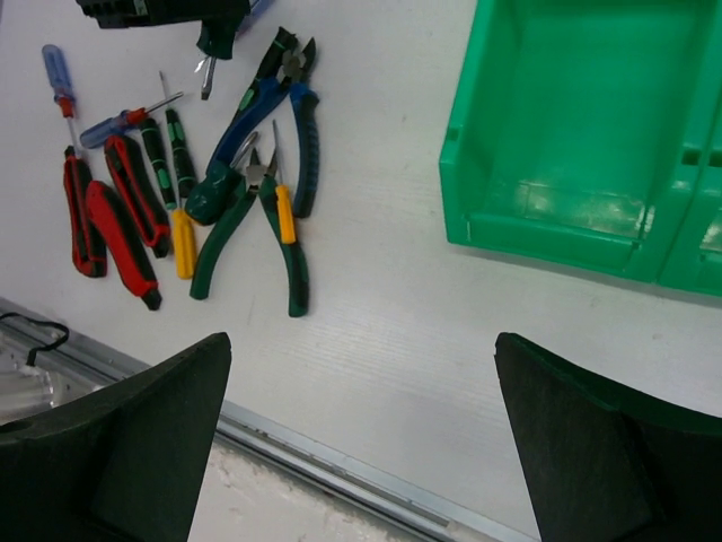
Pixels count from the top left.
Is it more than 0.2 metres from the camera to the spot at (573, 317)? Yes
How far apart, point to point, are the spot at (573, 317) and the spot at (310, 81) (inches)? roughly 10.9 inches
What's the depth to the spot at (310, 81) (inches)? Its depth is about 14.7 inches.
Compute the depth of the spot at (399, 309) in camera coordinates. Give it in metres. Looks like 0.331 metres.
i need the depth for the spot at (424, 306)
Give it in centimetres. 32.2 centimetres, roughly.
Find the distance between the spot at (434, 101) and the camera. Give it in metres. The spot at (434, 101) sits about 0.326 metres away.
